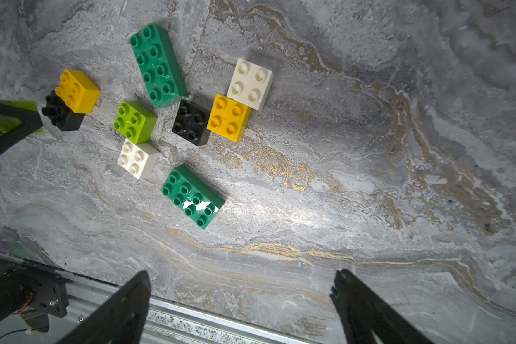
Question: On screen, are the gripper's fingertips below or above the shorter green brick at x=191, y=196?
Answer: In the photo, the gripper's fingertips are below the shorter green brick at x=191, y=196.

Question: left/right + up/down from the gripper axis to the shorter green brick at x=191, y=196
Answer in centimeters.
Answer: Aligning the claw with the shorter green brick at x=191, y=196 in the end effector's frame takes 5.8 centimeters to the left and 2.8 centimeters down.

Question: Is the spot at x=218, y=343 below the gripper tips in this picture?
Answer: Yes.

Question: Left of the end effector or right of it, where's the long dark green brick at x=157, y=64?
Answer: I'm going with left.

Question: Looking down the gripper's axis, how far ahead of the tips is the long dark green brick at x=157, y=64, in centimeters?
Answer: The long dark green brick at x=157, y=64 is 14.7 centimeters ahead.

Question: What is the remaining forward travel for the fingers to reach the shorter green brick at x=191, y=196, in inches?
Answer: 4.4 inches in the pointing direction.

